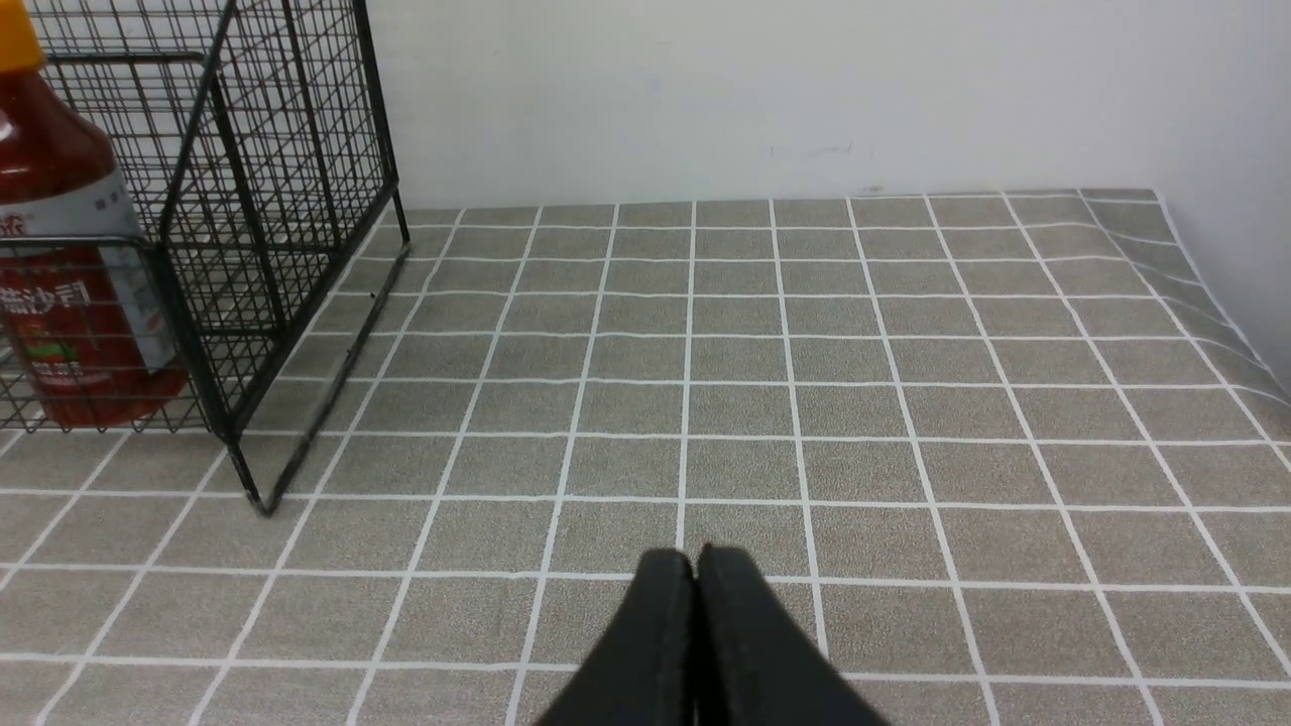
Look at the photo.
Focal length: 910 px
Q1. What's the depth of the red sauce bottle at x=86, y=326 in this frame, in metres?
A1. 0.330 m

